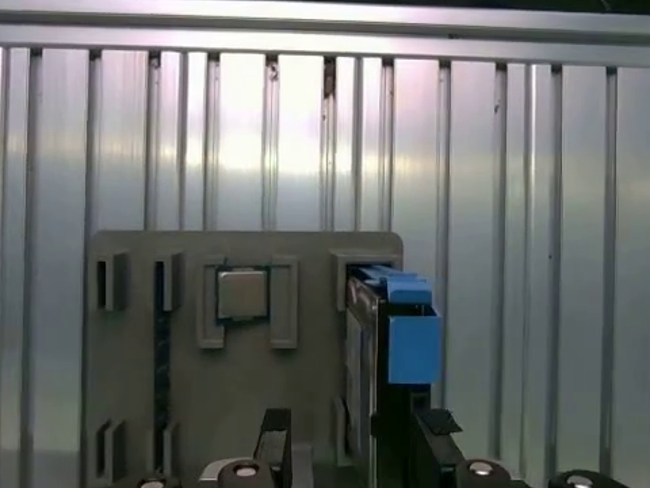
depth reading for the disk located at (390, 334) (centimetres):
20.9
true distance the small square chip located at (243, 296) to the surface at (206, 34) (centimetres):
17.9
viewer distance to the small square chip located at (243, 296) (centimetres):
34.9
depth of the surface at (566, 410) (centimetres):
38.0
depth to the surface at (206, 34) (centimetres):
36.1
